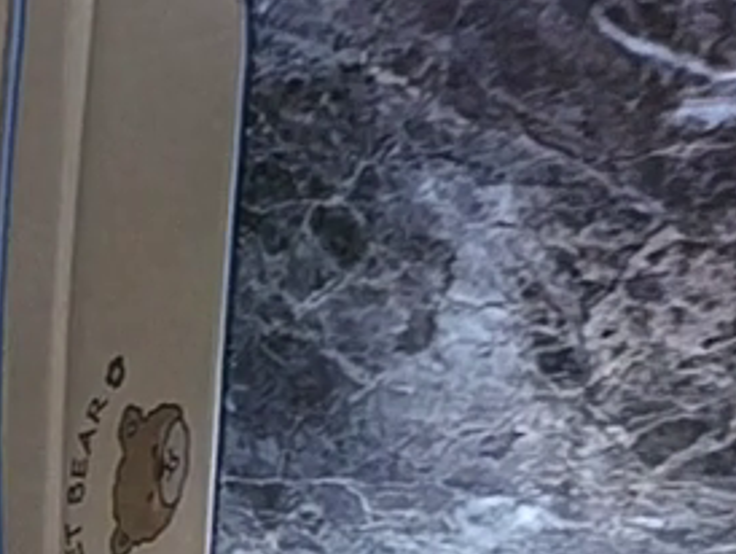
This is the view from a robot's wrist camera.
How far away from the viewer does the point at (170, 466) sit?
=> Depth: 13.9 centimetres.
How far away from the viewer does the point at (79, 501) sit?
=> Depth: 11.7 centimetres.
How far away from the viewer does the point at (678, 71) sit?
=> Depth: 12.8 centimetres.
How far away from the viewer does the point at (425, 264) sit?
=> Depth: 14.5 centimetres.
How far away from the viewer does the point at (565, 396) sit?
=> Depth: 14.0 centimetres.
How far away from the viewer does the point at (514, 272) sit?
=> Depth: 14.0 centimetres.
